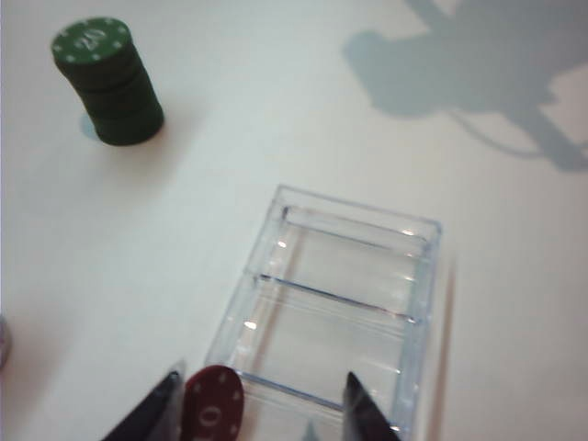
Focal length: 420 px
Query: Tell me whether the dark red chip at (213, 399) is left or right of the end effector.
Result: Left
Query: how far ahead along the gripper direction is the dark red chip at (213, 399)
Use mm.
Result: 31 millimeters
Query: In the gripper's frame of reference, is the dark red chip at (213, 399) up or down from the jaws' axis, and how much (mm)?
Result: Down by 43 millimeters
